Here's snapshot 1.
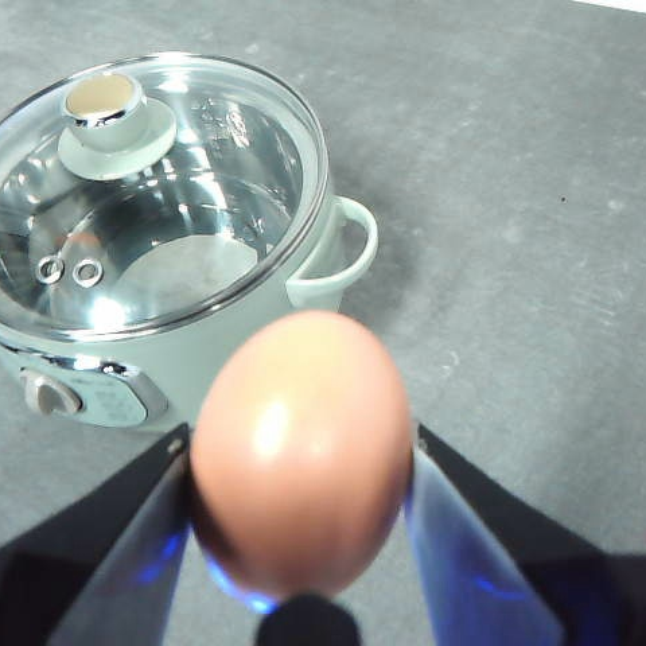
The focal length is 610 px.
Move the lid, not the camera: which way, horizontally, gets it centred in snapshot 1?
right

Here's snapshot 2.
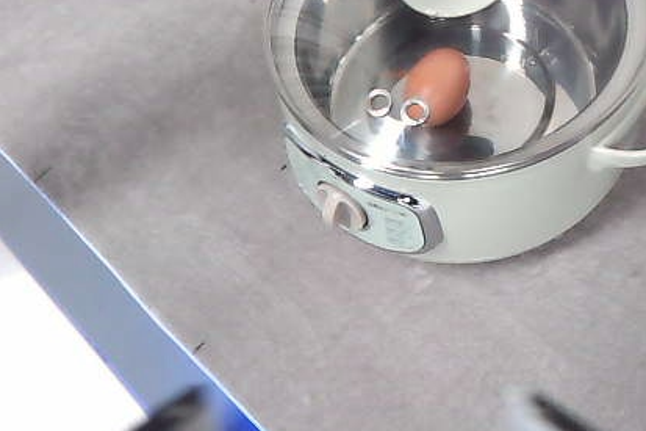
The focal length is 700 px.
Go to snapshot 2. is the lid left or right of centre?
right

